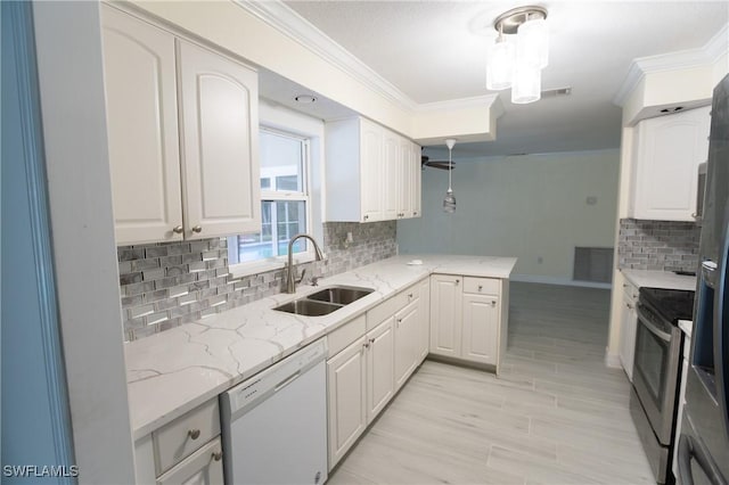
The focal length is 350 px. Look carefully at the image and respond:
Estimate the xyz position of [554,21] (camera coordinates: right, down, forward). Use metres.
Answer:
(1.00, -1.16, 1.83)

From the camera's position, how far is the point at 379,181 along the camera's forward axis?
296cm

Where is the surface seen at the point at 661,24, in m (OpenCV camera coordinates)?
(1.61, -1.18, 1.88)

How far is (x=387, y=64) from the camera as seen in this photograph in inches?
94.3

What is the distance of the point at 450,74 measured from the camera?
2578 millimetres

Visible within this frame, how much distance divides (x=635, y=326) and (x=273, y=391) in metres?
2.74

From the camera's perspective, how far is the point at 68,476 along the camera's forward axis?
1.83 ft

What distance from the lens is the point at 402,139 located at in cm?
333

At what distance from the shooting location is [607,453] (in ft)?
6.79

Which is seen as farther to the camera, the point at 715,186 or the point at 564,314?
the point at 564,314

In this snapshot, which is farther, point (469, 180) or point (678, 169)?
point (469, 180)

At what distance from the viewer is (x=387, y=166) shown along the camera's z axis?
3080 millimetres

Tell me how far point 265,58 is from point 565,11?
150 cm

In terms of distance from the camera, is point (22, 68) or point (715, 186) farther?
point (715, 186)

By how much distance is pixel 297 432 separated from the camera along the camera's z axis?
152cm

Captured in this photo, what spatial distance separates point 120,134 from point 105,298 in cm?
79

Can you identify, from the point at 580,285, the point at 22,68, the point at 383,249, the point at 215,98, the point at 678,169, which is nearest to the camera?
the point at 22,68

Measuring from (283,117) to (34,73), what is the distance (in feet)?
6.31

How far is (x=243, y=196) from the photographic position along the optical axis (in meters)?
1.62

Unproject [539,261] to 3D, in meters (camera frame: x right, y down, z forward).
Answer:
(3.23, 0.35, 6.43)

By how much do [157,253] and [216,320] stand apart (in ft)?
1.43

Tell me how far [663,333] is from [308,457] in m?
1.97

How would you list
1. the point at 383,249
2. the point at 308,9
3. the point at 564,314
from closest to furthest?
the point at 308,9
the point at 383,249
the point at 564,314
